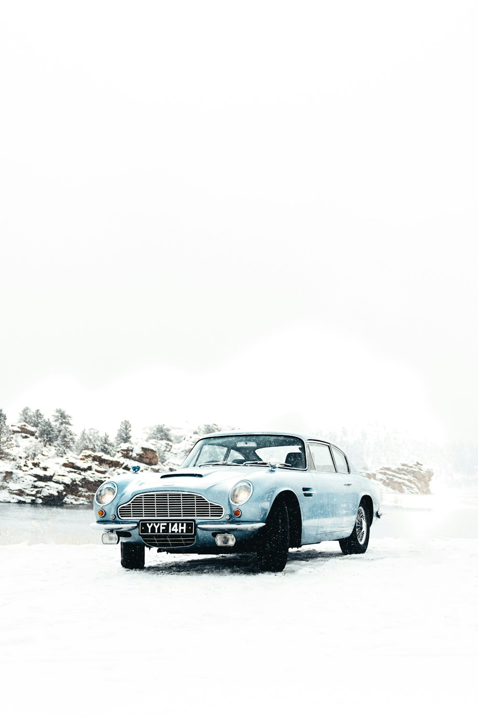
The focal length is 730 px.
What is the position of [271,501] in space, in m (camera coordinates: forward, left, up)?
(7.62, -0.33, -1.48)

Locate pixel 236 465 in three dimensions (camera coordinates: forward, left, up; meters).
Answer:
(8.66, 0.03, -1.26)

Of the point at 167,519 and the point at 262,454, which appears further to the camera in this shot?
the point at 262,454

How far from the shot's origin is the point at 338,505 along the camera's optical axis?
9445 mm

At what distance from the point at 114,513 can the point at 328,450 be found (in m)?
3.34

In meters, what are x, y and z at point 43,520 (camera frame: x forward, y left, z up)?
(77.31, 20.60, -17.03)

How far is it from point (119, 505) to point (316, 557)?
3050 mm

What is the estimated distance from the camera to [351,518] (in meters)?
9.89

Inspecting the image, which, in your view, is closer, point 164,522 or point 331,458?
point 164,522

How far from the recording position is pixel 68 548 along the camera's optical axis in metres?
10.4

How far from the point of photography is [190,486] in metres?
7.59

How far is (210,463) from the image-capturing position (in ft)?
29.8

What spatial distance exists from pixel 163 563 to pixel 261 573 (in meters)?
1.64

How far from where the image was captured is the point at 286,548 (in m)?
7.82

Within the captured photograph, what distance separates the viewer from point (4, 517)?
79562 millimetres

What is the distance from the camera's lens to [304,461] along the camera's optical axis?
8992 millimetres

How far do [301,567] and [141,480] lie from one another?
2.06 meters

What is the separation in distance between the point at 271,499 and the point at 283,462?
4.38ft

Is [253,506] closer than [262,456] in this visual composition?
Yes

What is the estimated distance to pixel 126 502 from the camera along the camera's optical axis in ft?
25.8

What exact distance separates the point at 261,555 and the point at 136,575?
1.30 meters
